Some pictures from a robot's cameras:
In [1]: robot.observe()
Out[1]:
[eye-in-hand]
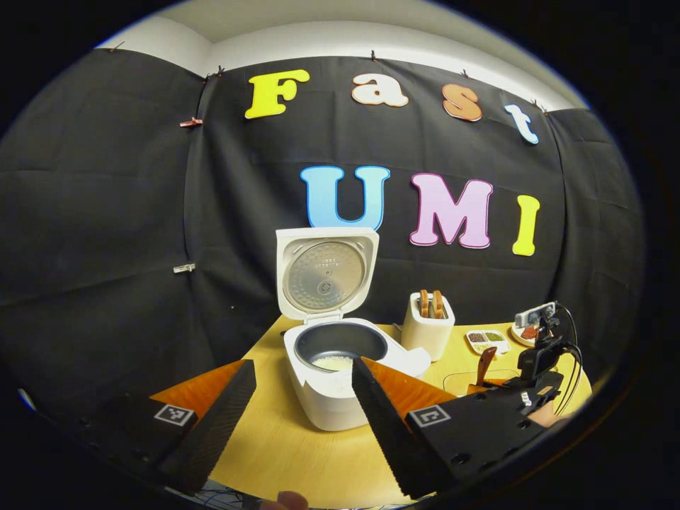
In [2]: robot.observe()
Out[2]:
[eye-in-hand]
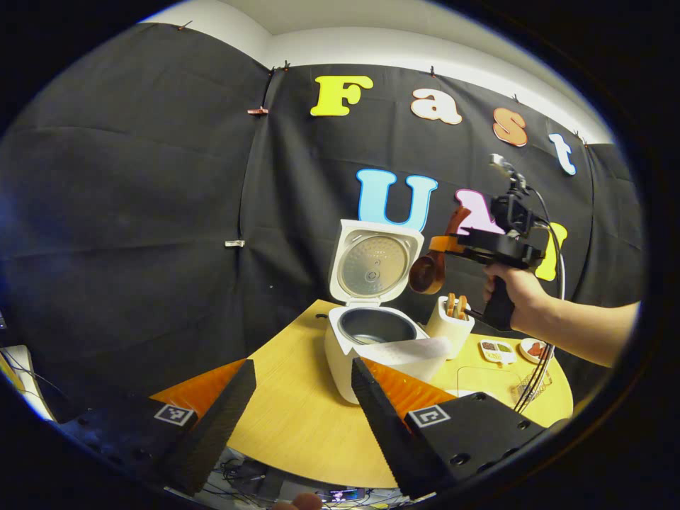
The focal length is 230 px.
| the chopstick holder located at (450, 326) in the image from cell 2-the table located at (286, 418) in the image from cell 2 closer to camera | The table. |
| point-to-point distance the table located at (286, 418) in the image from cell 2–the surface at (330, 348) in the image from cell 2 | 22.2 cm. |
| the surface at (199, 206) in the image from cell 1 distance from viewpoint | 79.5 cm. |
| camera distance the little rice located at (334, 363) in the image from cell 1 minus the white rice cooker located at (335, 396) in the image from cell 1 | 24.8 cm. |
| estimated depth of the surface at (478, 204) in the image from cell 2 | 81.8 cm. |
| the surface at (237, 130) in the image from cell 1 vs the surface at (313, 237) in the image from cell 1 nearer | The surface at (313, 237) in the image from cell 1. |
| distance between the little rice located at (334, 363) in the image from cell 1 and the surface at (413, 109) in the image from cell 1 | 109.1 cm. |
